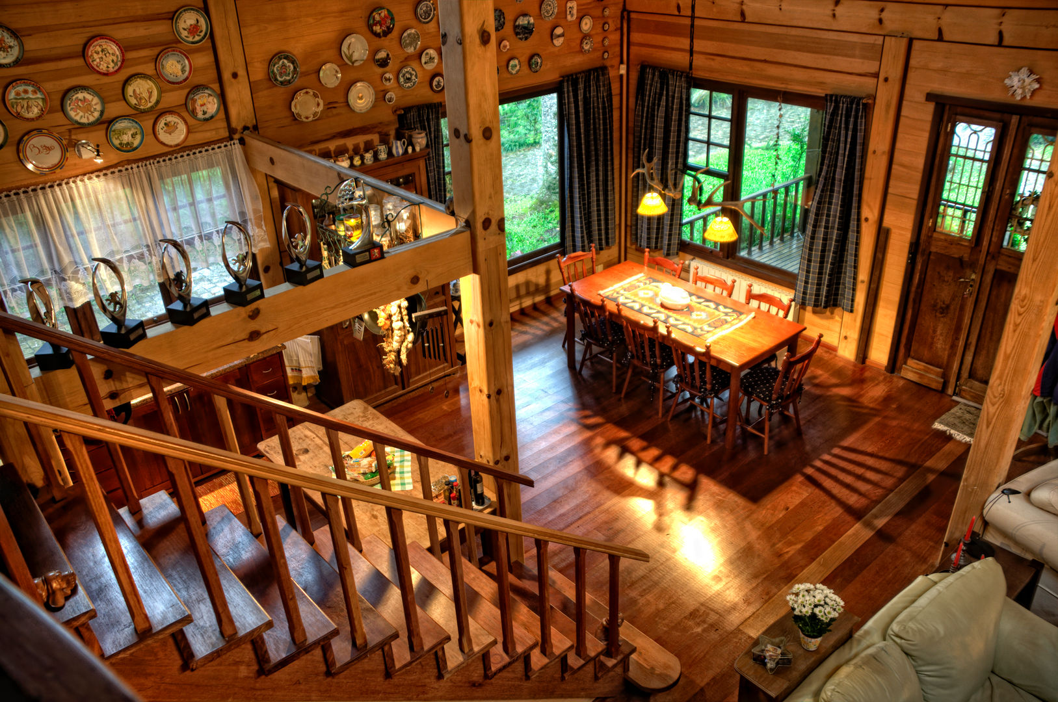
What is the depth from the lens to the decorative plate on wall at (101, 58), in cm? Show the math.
Edge pixels: (83, 56), (124, 56)
Real size parallel to the image plane ≈ 24.7 cm
Apparent size = 124 - 83 = 41 px
Focal length ≈ 800 px
Depth = focal length × real size / apparent size = 800 × 24.7 / 41 = 482.0 cm
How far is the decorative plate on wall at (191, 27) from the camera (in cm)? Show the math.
Edge pixels: (191, 6), (191, 45)
Real size parallel to the image plane ≈ 24.7 cm
Apparent size = 45 - 6 = 39 px
Depth = focal length × real size / apparent size = 800 × 24.7 / 39 = 506.7 cm
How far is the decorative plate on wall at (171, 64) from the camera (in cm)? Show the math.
Edge pixels: (174, 47), (174, 85)
Real size parallel to the image plane ≈ 24.3 cm
Apparent size = 85 - 47 = 38 px
Depth = focal length × real size / apparent size = 800 × 24.3 / 38 = 511.6 cm
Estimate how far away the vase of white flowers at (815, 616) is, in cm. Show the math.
Edge pixels: (837, 595), (802, 646)
Real size parallel to the image plane ≈ 28.3 cm
Apparent size = √((837 - 802)² + (646 - 595)²) = 62 px
Depth = focal length × real size / apparent size = 800 × 28.3 / 62 = 365.2 cm
